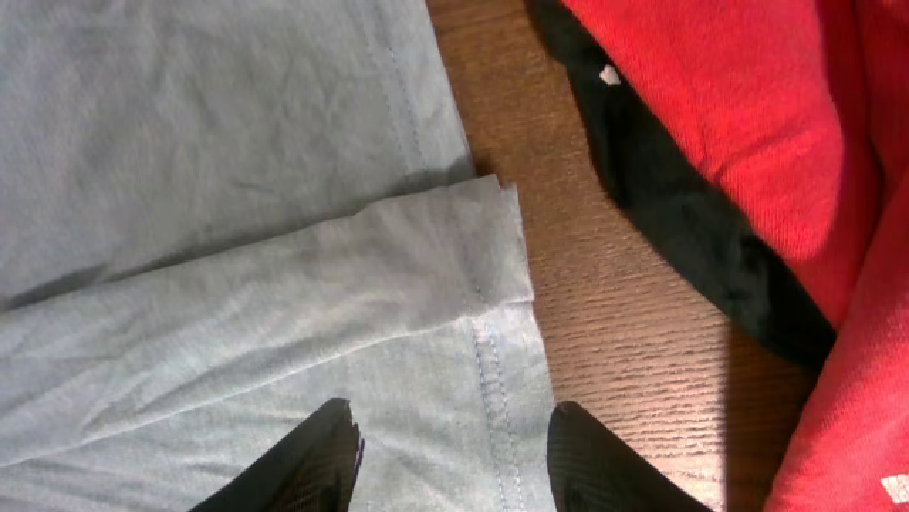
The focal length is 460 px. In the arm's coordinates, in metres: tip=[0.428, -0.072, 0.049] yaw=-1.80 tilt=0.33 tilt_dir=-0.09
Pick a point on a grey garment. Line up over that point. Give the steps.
Grey garment: pixel (168, 364)
Going straight down, the gripper lands at: (459, 343)
Error right in the image ≈ -0.101 m
Error up in the image ≈ -0.010 m
Image right, in the arm's axes = (cos(yaw), sin(yaw)) = (cos(-1.80), sin(-1.80)) = (-0.227, -0.974)
Image up, in the arm's axes = (-sin(yaw), cos(yaw)) = (0.974, -0.227)
Move = error right × image right + error up × image up = -0.101 × (-0.227, -0.974) + (-0.010) × (0.974, -0.227) = (0.013, 0.101) m
Target = tip + move = (0.428, -0.072) + (0.013, 0.101) = (0.441, 0.029) m
Length of the move = √(0.013² + 0.101²) = 0.102 m
Lined up before the move (within 0.02 m)? 0.102 ≥ 0.02, so no
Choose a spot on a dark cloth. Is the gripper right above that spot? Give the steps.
Dark cloth: pixel (692, 225)
Going straight down, the gripper lands at: (459, 343)
Error right in the image ≈ 0.066 m
Error up in the image ≈ 0.040 m
Image right, in the arm's axes = (cos(yaw), sin(yaw)) = (cos(-1.80), sin(-1.80)) = (-0.227, -0.974)
Image up, in the arm's axes = (-sin(yaw), cos(yaw)) = (0.974, -0.227)
Move = error right × image right + error up × image up = 0.066 × (-0.227, -0.974) + 0.040 × (0.974, -0.227) = (0.024, -0.073) m
Target = tip + move = (0.428, -0.072) + (0.024, -0.073) = (0.452, -0.145) m
Length of the move = √(0.024² + (-0.073)²) = 0.077 m
Lined up (within 0.02 m)? 0.077 ≥ 0.02, so no
